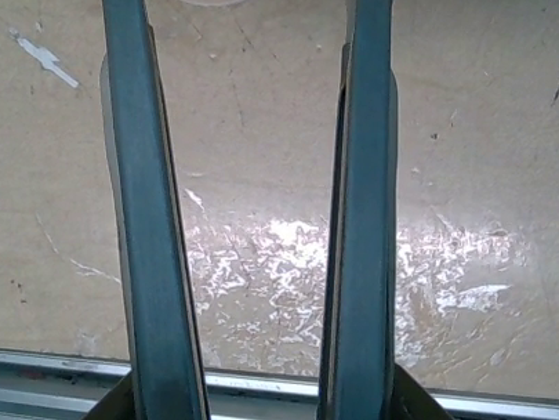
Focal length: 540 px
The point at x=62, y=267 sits 26 centimeters from the camera.
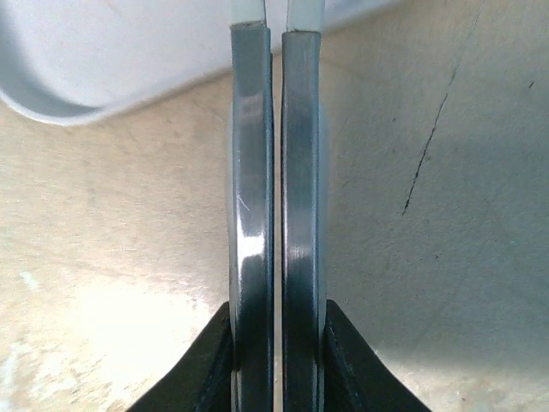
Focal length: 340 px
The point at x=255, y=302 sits 7 centimeters from the camera.
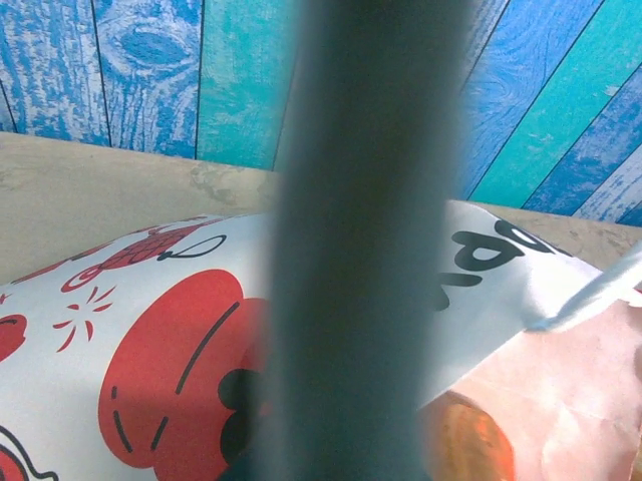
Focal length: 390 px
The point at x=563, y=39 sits 41 centimeters from the camera.
